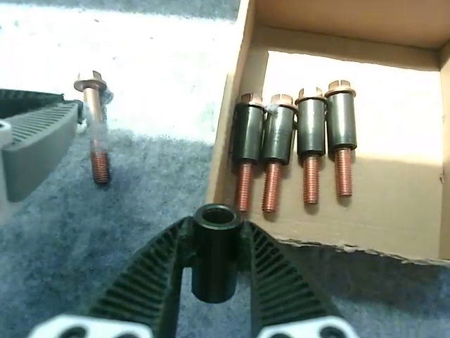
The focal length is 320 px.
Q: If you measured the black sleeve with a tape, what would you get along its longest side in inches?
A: 1.4
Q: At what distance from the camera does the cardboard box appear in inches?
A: 7.1
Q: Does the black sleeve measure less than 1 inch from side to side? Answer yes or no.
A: Yes
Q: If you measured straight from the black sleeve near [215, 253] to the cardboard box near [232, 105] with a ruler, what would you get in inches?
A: 3.7
